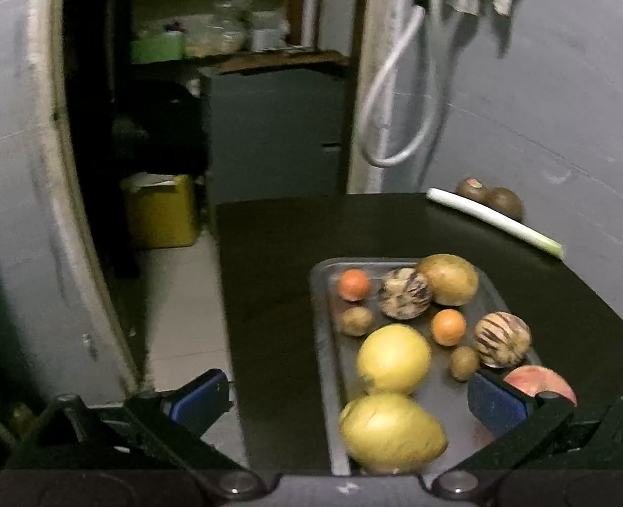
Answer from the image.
### Depth of the yellow fruit @ (391, 432) from the viewer?
208 millimeters

### Determine the additional camera distance of point (554, 206) over point (292, 276).
67 millimeters

### depth of point (446, 117)
748 millimeters

### distance from point (554, 206) to the yellow fruit @ (391, 432)?
473 millimeters

### Depth check: is point (606, 185) in front of point (308, 451) from the camera's point of view? Reply YES or NO.
NO

### Does point (179, 273) lie beyond 1000 millimeters of the camera? Reply YES or NO.
YES

### Give the depth of point (580, 194) relative to the camera.
438 millimeters

### Estimate how far point (292, 276) lies from point (308, 451) in the physical scene.
213 millimeters

